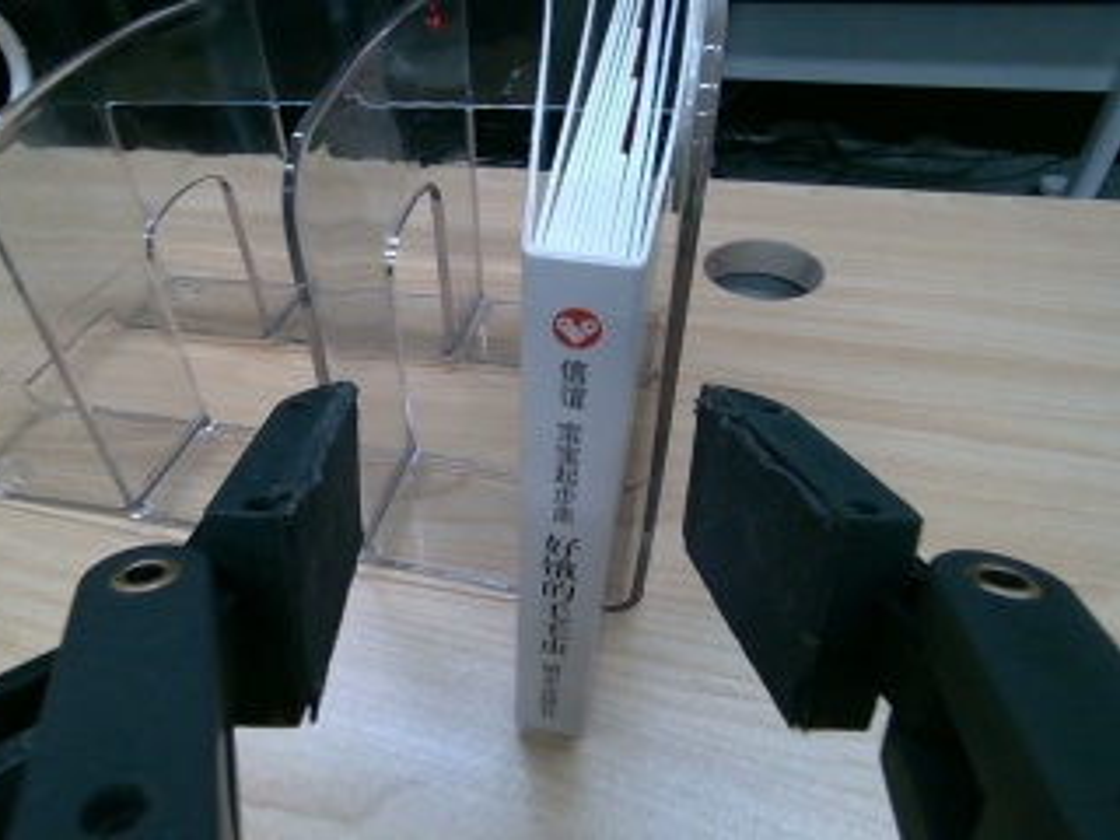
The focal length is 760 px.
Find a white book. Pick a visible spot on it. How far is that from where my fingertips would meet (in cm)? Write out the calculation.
Where the fingertips would meet: at (523, 478), depth: about 11.2 cm
White book: at (565, 586), depth: about 13.9 cm
Ahead = object depth - fingertip depth = 13.9 - 11.2 = 2.7 cm
Right of the fingertips: about 1.0 cm
Down from the fingertips: about 2.2 cm
Straight-line distance = sqrt(ahead^2 + right^2 + down^2) = sqrt(2.7^2 + 1.0^2 + 2.2^2) = 3.6 cm
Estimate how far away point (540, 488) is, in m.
0.12
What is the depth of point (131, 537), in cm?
24.4
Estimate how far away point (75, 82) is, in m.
0.20
